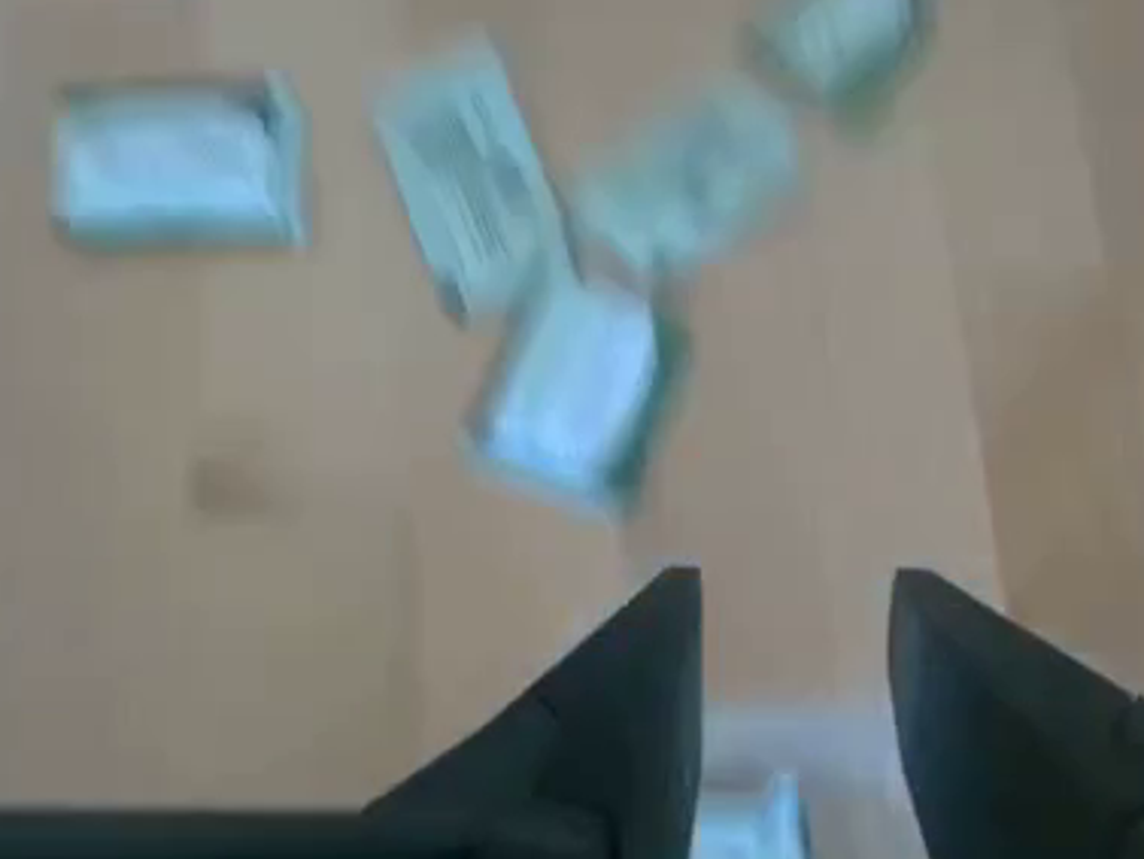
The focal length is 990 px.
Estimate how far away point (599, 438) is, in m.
0.235
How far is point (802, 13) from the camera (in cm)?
27.4
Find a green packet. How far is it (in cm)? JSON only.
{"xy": [177, 150], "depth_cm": 23.1}
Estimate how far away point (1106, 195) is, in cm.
28.0
